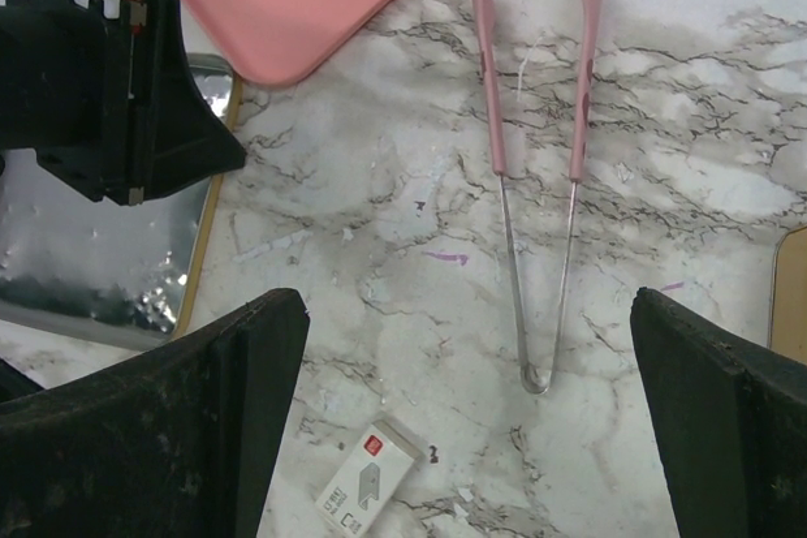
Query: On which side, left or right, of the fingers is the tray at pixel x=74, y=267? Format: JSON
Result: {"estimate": "left"}
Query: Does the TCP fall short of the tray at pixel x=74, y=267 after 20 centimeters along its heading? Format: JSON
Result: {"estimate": false}
